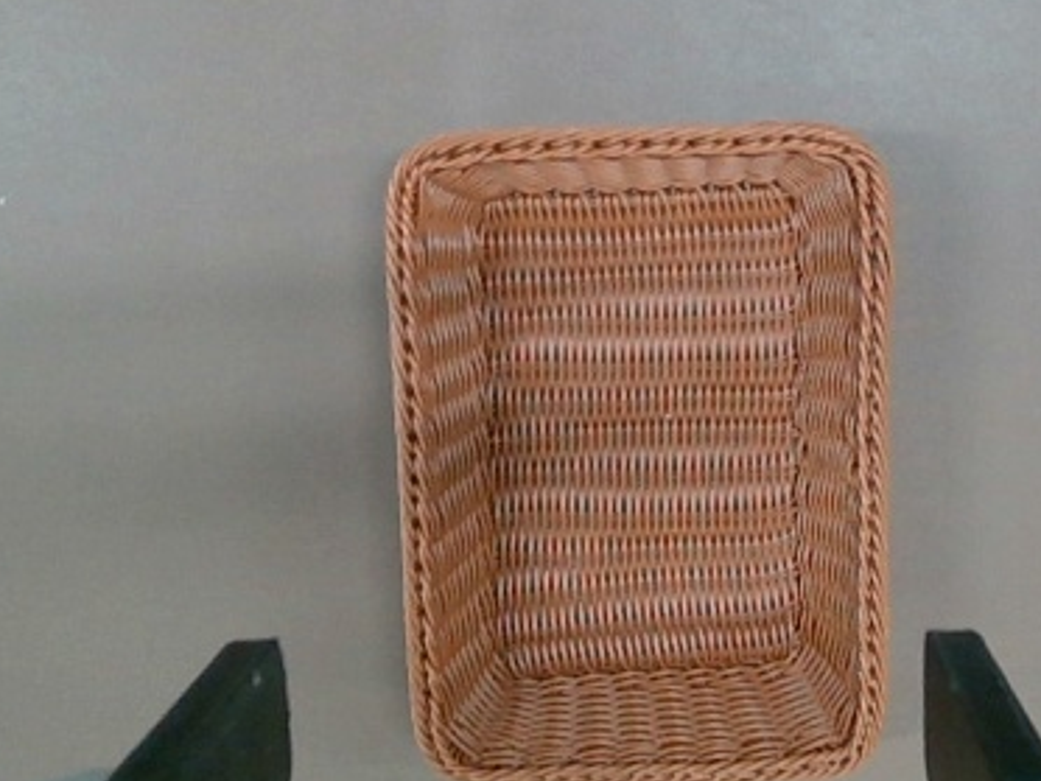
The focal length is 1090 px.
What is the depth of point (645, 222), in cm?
57.2
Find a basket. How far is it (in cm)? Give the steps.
Location: (645, 312)
Edge pixels: (401, 463), (882, 451)
Apparent span = √((882 - 401)² + (463 - 451)²) = 481 px
Physical span ≈ 23.9 cm
Depth = focal length · physical span / apparent span = 1090 · 23.9 / 481 = 54.2 cm
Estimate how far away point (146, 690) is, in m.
0.602
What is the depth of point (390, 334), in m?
0.579
